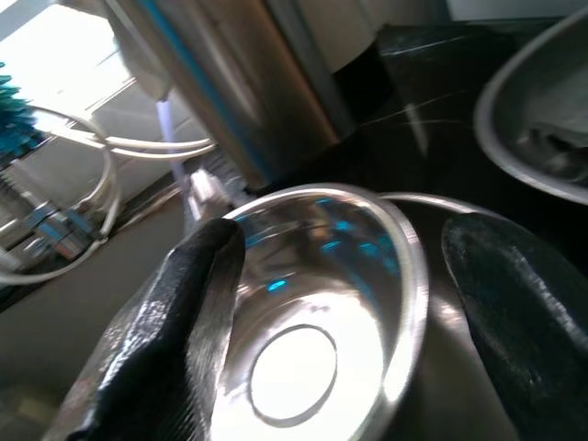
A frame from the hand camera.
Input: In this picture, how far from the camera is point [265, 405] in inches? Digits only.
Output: 5.8
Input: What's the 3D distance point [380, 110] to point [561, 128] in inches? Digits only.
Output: 5.8
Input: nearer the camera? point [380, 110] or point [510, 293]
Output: point [510, 293]
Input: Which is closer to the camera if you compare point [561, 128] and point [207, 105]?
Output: point [561, 128]
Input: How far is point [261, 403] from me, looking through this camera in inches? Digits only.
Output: 5.8
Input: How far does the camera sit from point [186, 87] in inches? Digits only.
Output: 9.6
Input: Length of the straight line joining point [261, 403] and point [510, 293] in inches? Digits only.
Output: 4.5
